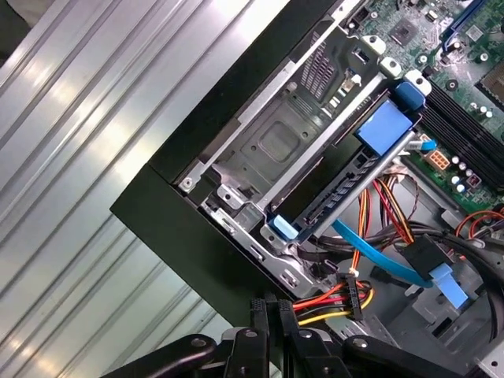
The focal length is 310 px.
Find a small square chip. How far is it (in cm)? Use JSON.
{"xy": [405, 31], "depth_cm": 30.9}
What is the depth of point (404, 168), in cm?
31.6
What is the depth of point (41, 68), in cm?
35.8
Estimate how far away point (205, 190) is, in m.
0.18
